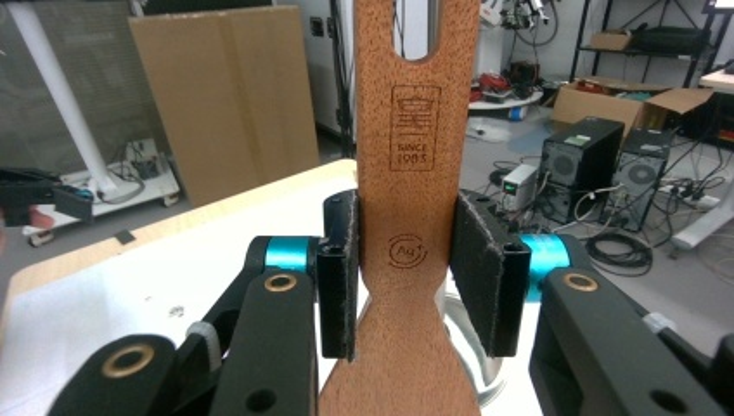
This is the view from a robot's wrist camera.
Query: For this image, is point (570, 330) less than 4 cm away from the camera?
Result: nope
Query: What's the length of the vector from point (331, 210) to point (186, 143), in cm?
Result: about 196.6 cm
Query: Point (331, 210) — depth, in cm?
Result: about 8.9 cm
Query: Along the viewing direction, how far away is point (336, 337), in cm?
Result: about 7.5 cm
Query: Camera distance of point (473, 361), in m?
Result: about 0.347 m
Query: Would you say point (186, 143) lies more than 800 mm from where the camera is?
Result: yep
